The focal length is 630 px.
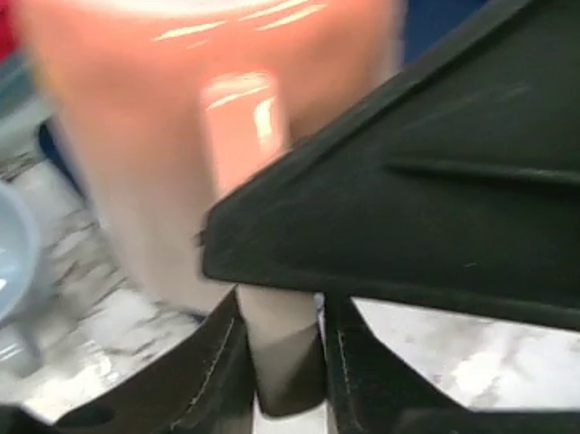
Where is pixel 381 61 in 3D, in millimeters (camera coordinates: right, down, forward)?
(20, -34, 136)

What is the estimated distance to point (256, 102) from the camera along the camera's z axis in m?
0.113

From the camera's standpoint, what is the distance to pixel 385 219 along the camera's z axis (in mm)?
107

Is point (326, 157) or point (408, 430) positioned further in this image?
point (326, 157)

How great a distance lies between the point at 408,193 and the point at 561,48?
3.5 cm

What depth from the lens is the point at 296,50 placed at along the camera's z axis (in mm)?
116

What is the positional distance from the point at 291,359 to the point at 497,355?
356 mm

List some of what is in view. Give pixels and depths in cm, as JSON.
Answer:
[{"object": "mug", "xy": [187, 8], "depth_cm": 11.1}]

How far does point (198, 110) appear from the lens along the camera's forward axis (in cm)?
11.8

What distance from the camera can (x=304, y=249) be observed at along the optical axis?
0.109 m

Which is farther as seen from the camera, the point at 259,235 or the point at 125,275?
the point at 125,275

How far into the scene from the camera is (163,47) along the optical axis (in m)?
0.112

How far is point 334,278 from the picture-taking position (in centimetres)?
10.8

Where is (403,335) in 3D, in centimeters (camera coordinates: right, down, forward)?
(7.9, 8.2, 42.8)

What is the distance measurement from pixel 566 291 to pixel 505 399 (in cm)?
36.0

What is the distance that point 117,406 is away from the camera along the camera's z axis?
0.264 ft

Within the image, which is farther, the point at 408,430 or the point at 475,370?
the point at 475,370

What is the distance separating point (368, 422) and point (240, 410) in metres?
0.033
